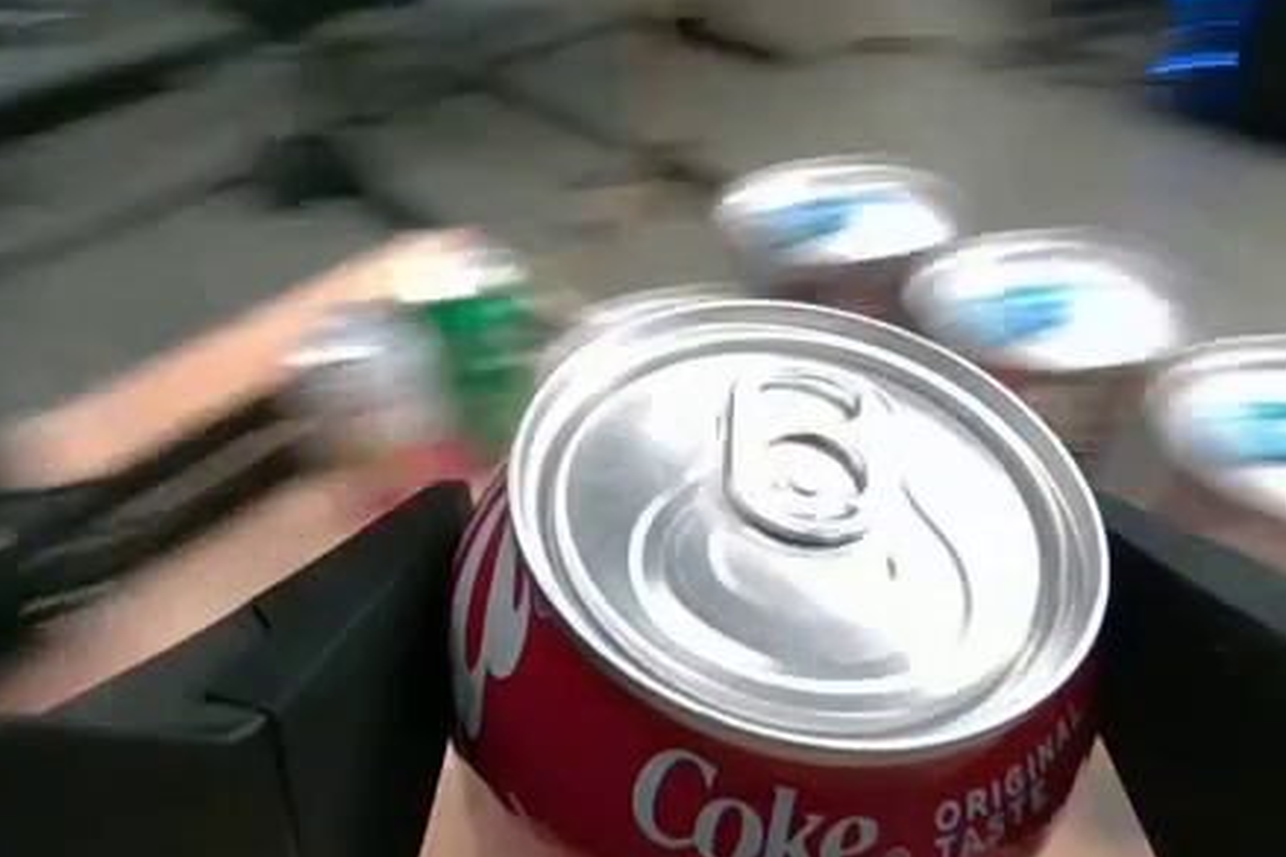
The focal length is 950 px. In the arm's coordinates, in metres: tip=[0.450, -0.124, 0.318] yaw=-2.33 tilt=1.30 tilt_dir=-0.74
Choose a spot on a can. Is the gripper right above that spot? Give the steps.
Can: at (785, 576)
Spot straight below the gripper: (786, 517)
Gap right in the picture ≈ -0.001 m
Gap up in the picture ≈ -0.023 m
Picture right, in the arm's axes = (cos(yaw), sin(yaw)) = (cos(-2.33), sin(-2.33)) = (-0.688, -0.725)
Picture up, in the arm's axes = (-sin(yaw), cos(yaw)) = (0.725, -0.688)
Move = gap right * picture right + gap up * picture up = -0.001 * (-0.688, -0.725) + (-0.023) * (0.725, -0.688) = (-0.016, 0.017) m
Target = tip + move = (0.450, -0.124) + (-0.016, 0.017) = (0.434, -0.107) m
Distance to move = sqrt((-0.016)^2 + 0.017^2) = 0.023 m
Lined up (within 0.02 m)? 0.023 >= 0.02, so no
